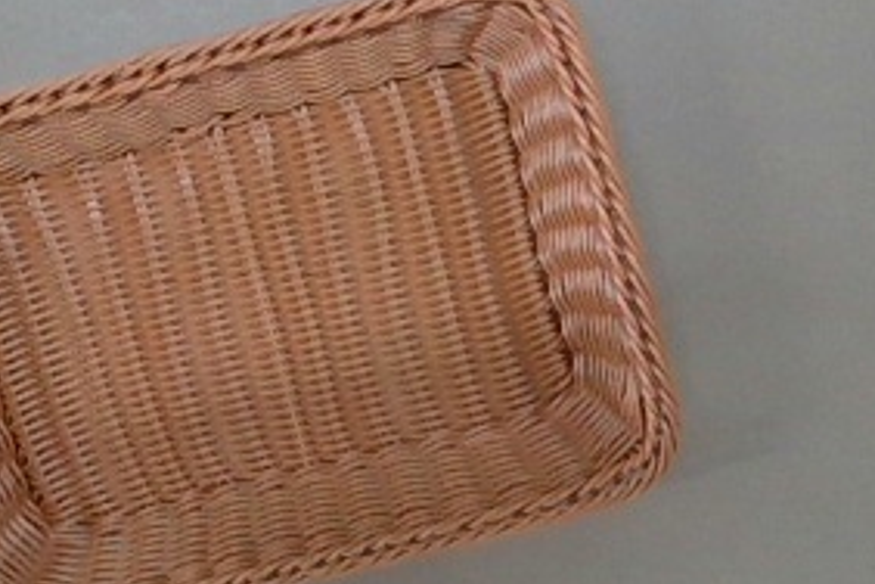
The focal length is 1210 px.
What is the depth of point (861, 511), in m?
0.595
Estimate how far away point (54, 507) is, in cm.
59.2
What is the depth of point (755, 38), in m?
0.572
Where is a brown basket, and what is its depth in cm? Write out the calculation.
Position in the image: (277, 302)
Edges: (178, 46), (318, 575)
Span in pixels = √((318 - 178)² + (575 - 46)²) = 547 px
Physical span ≈ 24.0 cm
Distance = focal length · physical span / span in pixels = 1210 · 24.0 / 547 = 53.1 cm
